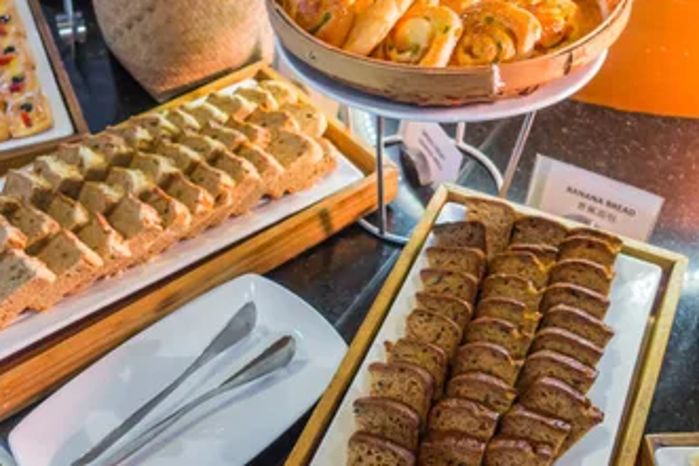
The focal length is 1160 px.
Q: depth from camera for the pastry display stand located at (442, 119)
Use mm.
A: 979
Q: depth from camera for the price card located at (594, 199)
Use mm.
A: 1115
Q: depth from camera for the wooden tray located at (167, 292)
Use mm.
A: 1115
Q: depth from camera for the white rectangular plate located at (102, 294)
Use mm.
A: 1100
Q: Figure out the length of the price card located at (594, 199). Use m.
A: 0.125
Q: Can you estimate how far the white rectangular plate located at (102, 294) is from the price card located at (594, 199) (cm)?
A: 48.1
